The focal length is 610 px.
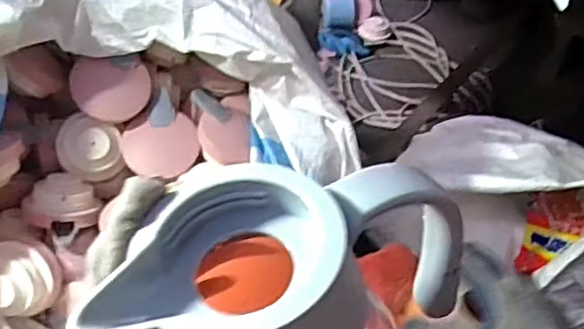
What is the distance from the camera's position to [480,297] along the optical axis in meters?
0.46

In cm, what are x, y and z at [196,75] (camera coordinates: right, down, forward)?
(-12.3, -11.4, 78.0)

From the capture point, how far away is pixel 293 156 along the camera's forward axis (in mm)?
668

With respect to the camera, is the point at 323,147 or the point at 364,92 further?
the point at 364,92

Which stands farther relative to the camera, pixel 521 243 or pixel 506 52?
pixel 506 52

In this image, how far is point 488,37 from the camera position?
5.284 ft

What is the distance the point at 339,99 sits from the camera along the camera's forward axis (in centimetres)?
138.5

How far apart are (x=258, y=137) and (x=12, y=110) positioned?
289 mm

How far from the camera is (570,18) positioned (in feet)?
4.30

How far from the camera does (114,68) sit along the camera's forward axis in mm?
699

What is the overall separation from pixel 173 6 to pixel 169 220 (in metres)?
0.42

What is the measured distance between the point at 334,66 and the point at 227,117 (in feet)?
2.59

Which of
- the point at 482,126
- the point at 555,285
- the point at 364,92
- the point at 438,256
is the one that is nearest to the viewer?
the point at 438,256

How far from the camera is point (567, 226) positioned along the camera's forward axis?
0.97m

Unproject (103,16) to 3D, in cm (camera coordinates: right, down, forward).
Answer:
(-20.2, -15.9, 65.2)

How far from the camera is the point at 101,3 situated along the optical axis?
64.7cm

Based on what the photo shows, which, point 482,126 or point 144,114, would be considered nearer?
point 144,114

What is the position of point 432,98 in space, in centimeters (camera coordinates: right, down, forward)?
(29.3, -13.8, 126.8)

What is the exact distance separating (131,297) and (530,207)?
90.5cm

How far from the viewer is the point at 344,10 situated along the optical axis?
5.093ft

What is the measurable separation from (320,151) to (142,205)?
43.1cm

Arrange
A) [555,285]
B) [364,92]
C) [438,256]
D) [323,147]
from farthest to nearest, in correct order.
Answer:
[364,92], [555,285], [323,147], [438,256]

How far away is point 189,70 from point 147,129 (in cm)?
11.3
